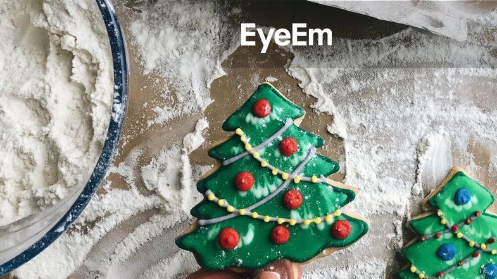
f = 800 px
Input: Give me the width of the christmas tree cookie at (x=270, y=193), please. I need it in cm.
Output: Around 10.9cm, I'd say.
